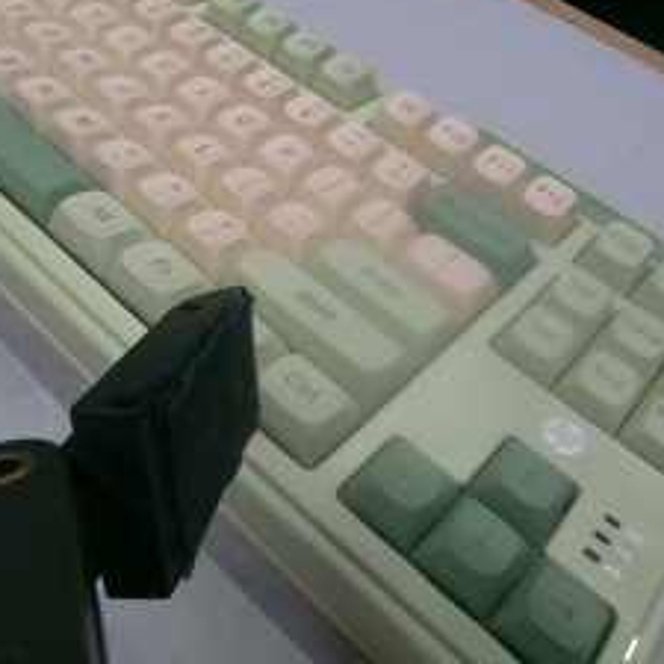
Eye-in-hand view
What depth would a depth sensor at the camera report for the arrow keys? Measure in millimeters.

126 mm

I'm curious how wide one of the arrow keys is. Measure in millimeters.

17 mm

Estimate how far from the lens the keyboard is. Measure in millimeters.

158 mm

